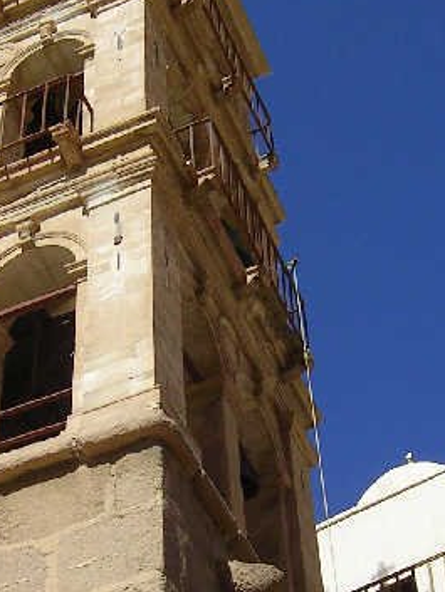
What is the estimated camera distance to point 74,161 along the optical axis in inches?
465

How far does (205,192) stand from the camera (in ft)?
40.0

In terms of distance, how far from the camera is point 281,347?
1344 centimetres

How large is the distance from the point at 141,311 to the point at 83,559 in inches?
94.5

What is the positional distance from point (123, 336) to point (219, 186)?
11.4 ft

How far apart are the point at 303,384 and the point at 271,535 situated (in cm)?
204

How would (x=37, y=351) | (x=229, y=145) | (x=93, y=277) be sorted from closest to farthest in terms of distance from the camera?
1. (x=93, y=277)
2. (x=37, y=351)
3. (x=229, y=145)

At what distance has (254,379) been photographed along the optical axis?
12.8 m

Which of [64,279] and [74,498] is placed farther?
[64,279]

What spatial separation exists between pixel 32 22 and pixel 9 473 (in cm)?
726

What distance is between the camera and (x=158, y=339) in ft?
32.1

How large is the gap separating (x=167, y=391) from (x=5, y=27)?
6.96 m

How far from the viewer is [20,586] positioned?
8.13 meters

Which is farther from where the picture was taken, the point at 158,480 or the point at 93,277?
the point at 93,277

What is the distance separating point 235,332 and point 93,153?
2.00m

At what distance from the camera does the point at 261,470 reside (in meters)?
12.7

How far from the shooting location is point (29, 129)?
1464 cm

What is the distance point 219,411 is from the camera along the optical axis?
11473 mm

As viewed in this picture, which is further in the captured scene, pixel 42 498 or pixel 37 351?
pixel 37 351

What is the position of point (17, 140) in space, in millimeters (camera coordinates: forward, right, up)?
(12943, -1865, 1415)

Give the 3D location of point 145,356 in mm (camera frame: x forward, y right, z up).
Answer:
(9570, -524, -410)

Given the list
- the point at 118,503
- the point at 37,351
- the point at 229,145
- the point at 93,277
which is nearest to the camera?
the point at 118,503

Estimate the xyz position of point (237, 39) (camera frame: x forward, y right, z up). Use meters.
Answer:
(18.05, 0.18, 3.19)
